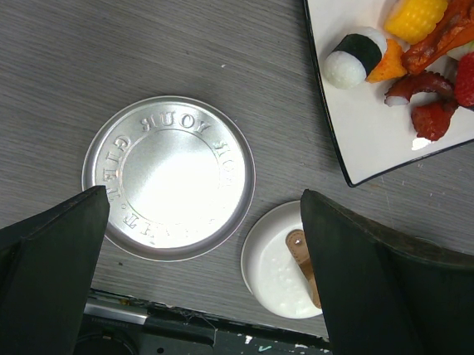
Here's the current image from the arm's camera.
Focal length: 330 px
(1) Estimate the distance between the fingertips and the food at (413,17). Give it in cm. Number only.
Solution: 21.5
(2) Left or right of the gripper: the lid at (170,158)?
Solution: left
(3) distance camera the lid at (170,158)
Give it in cm. Number only.
Solution: 27.0
